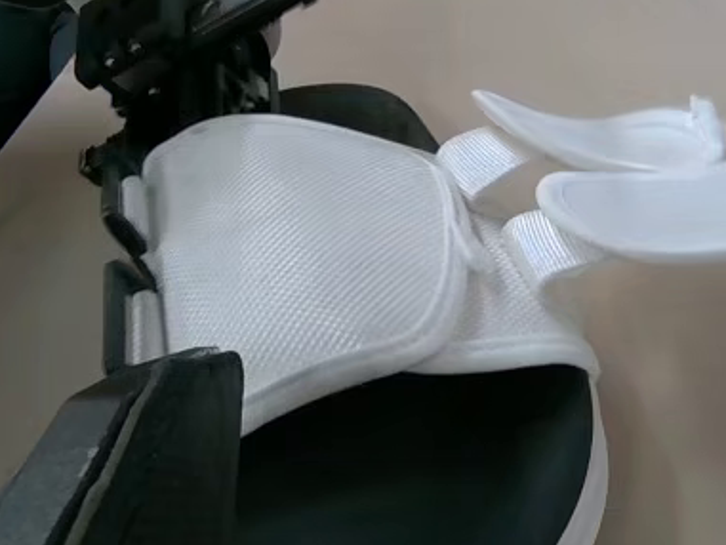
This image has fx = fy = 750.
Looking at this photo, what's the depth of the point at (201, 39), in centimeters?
I'd say 22.5 cm.

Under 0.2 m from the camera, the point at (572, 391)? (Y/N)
Y

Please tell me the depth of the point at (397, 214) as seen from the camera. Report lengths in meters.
0.177 m.

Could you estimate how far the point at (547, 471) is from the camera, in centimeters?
15.8 cm from the camera.

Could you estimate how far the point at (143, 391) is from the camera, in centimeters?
Somewhere near 7.5 cm.

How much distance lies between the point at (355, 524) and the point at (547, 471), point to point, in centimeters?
The distance is about 4.3 cm.

